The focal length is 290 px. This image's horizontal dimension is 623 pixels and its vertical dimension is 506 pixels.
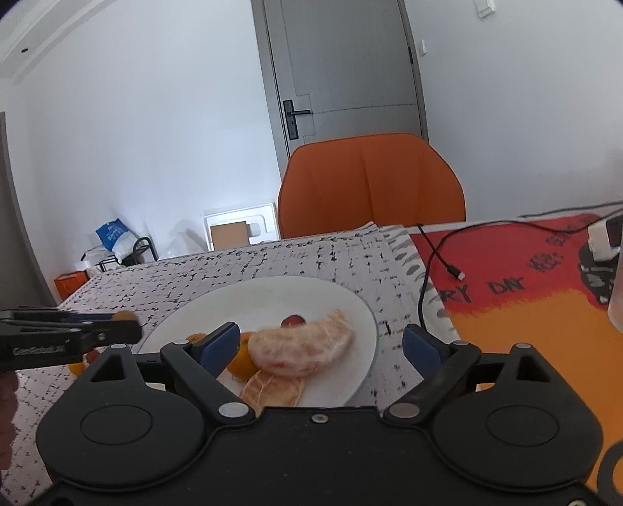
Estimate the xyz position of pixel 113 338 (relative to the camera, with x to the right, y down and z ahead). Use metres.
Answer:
(-0.123, 0.049, 0.136)

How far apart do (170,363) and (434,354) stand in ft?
0.289

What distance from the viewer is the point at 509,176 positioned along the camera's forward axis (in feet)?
2.673

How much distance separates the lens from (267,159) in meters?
1.587

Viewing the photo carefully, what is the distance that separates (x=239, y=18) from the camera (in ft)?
3.996

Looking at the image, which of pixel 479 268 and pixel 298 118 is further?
pixel 298 118

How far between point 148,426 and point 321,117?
1.651 m

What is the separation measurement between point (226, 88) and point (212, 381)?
175.3 centimetres

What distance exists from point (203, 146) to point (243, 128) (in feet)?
0.883

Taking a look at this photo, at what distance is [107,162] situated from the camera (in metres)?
1.560

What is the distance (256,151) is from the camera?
1571 mm

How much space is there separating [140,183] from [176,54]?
887 millimetres

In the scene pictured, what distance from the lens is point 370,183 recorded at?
73.8cm

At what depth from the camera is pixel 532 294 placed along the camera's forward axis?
0.257 meters

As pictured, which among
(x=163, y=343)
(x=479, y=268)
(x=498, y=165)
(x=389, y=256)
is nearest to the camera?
(x=163, y=343)

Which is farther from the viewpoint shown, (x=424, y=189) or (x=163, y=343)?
(x=424, y=189)

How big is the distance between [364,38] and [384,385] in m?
1.725

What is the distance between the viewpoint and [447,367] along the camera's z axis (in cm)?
7.3

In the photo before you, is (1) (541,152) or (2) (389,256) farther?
(1) (541,152)

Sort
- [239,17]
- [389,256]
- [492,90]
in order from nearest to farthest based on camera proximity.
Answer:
[389,256] → [492,90] → [239,17]

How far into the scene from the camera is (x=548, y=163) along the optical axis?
0.588 metres

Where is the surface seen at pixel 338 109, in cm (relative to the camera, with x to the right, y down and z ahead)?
(10.0, -81.7, 146.3)

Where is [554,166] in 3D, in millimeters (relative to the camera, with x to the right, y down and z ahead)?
(631, -242, 564)
